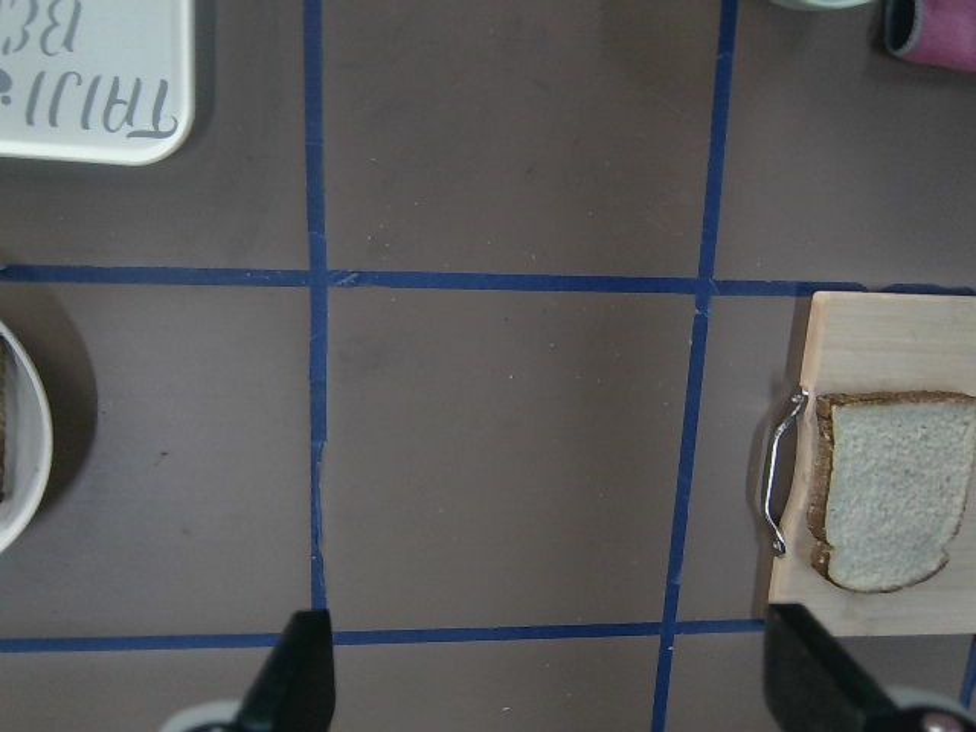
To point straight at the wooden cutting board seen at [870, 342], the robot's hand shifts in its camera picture up.
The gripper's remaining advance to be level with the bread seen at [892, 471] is 29.3cm.
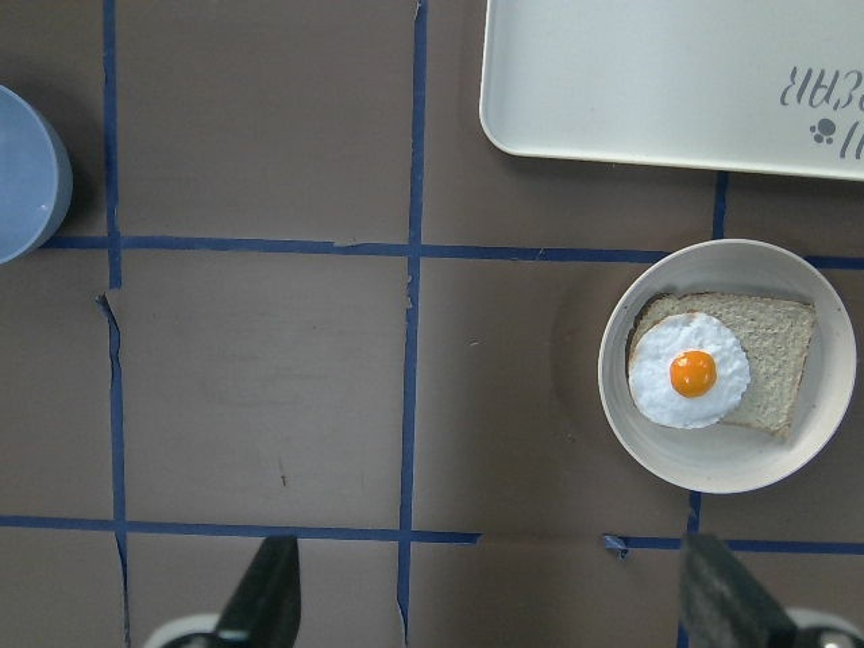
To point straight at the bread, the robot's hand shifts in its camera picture up.
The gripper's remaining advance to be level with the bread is 32.8cm.
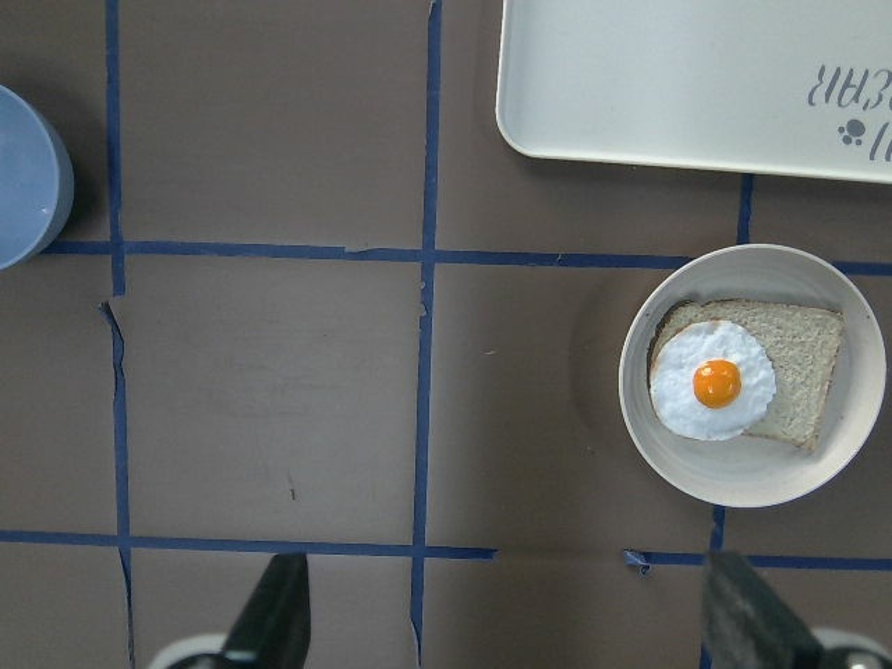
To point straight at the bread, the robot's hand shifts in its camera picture up.
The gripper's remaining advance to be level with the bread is 32.6cm.
